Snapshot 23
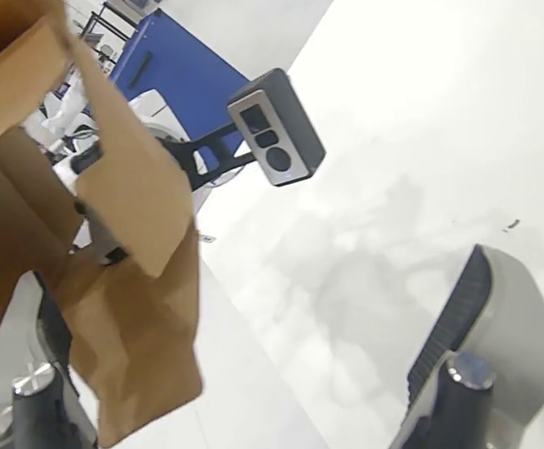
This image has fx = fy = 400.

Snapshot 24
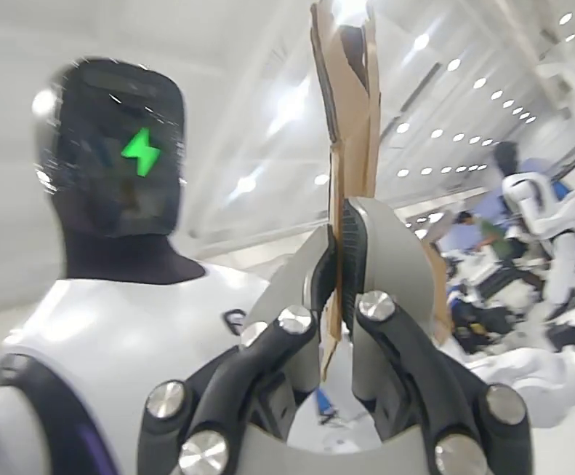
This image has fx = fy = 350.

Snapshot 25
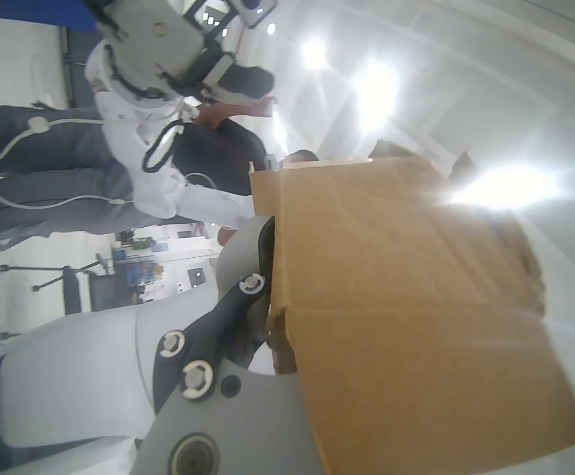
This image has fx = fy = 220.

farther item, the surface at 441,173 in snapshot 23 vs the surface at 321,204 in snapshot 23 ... The surface at 321,204 in snapshot 23
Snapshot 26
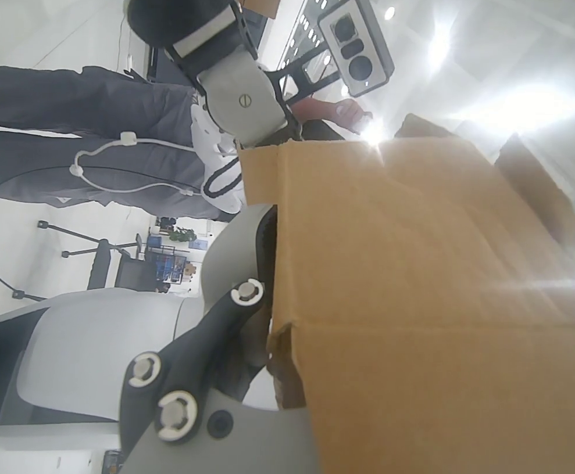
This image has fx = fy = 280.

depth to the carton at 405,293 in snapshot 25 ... 6.7 centimeters
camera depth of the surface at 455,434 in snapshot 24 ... 6.0 centimeters
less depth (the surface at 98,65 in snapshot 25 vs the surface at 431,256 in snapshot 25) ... The surface at 431,256 in snapshot 25
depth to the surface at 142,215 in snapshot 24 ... 44.4 centimeters
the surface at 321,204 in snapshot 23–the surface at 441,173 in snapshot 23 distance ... 12.9 centimeters
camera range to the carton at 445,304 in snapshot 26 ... 6.7 centimeters
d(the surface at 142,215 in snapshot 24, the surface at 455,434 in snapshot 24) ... 43.9 centimeters
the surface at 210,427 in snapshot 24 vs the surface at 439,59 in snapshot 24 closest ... The surface at 210,427 in snapshot 24
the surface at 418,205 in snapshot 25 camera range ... 9.5 centimeters
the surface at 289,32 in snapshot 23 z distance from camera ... 268.8 centimeters
